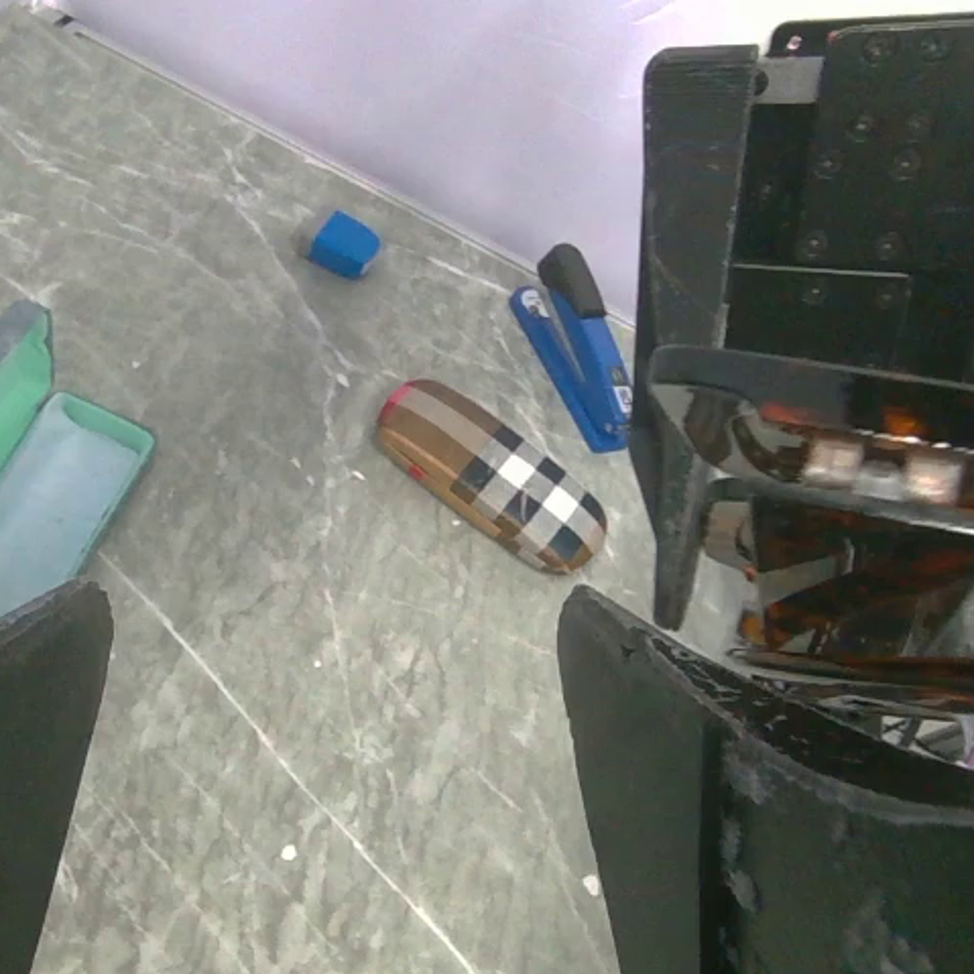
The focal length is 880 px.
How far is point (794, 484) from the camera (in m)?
0.130
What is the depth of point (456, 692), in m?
0.489
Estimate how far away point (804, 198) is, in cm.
19.4
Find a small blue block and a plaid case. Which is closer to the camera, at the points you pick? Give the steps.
Small blue block: pixel (346, 245), depth ~ 63.0 cm
Plaid case: pixel (466, 456), depth ~ 53.6 cm
Compare the depths: 53.6 < 63.0
Answer: plaid case
